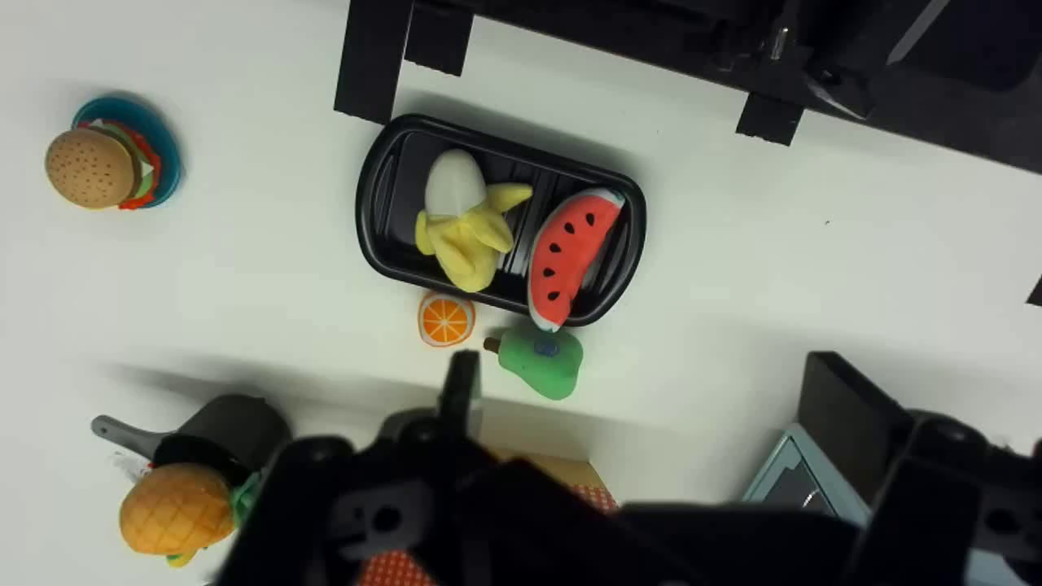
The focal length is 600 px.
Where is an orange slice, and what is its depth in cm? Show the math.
Pixel: (445, 319)
Opposite edges: (417, 314), (473, 330)
Apparent size = √((473 − 417)² + (330 − 314)²) = 58 px
Real size ≈ 5.6 cm
Depth = focal length × real size ÷ apparent size = 600 × 5.6 ÷ 58 = 57.9 cm
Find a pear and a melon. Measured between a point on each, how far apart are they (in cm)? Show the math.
Pear: pixel (549, 370), depth ≈ 55.8 cm
Melon: pixel (571, 253), depth ≈ 52.1 cm
Offset across the image ≈ 10.8 cm
Depth offset = 55.8 − 52.1 = 3.7 cm
Distance = √(offset across the image² + depth offset²) = √(10.8² + 3.7²) = 11.4 cm
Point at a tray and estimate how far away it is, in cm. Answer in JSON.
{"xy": [522, 156], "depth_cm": 51.0}
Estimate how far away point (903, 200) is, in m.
0.538
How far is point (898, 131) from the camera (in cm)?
50.7
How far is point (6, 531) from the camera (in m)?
0.753
